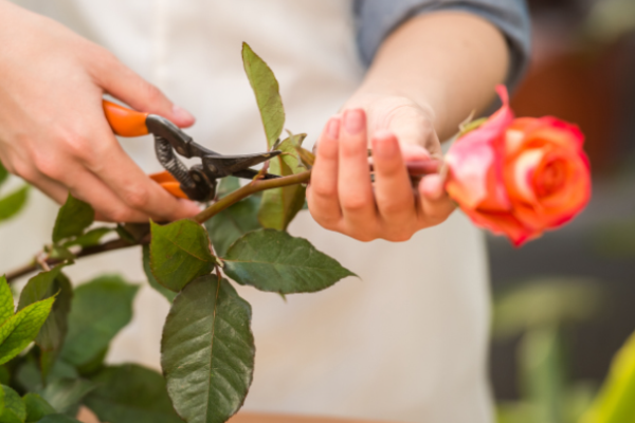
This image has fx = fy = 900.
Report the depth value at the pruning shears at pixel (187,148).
About 57 centimeters.

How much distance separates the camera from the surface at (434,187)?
Estimated at 44 centimeters.

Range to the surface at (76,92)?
56 centimeters.

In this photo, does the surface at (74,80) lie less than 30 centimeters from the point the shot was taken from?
Nope.

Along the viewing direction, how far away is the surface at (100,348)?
Looks like 60 centimeters.

